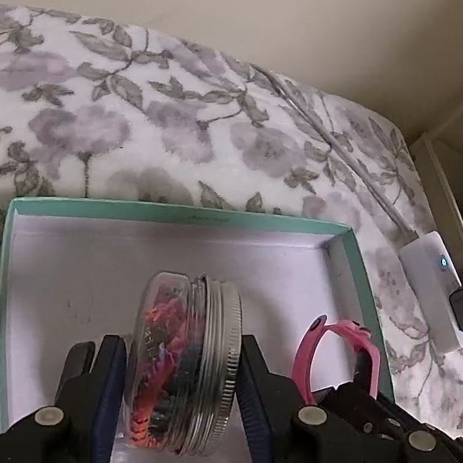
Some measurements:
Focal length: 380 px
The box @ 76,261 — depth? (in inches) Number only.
8.1

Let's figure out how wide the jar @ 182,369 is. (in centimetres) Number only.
3.1

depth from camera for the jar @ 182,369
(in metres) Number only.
0.099

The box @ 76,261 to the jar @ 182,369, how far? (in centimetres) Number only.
12.3

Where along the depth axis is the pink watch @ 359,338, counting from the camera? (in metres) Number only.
0.185

